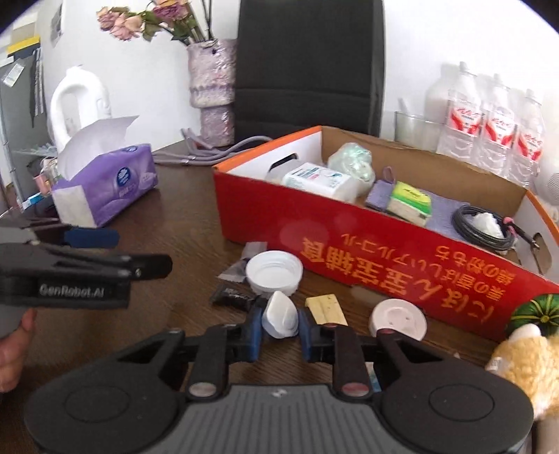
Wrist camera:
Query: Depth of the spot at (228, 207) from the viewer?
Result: 22.0 cm
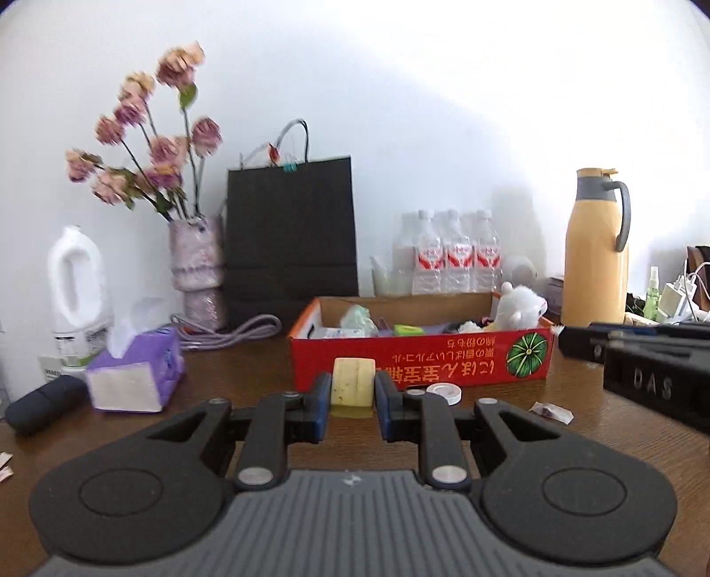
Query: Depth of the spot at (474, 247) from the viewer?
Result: 65.4 cm
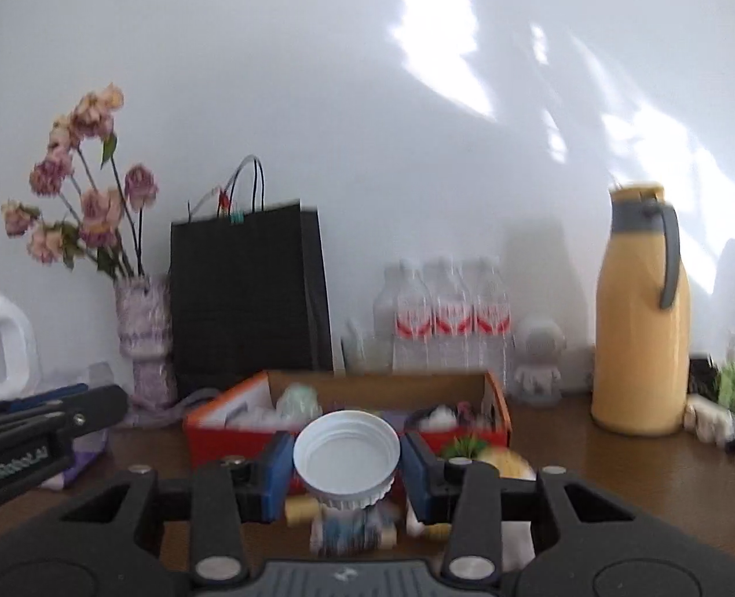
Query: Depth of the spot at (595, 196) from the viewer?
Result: 65.7 cm
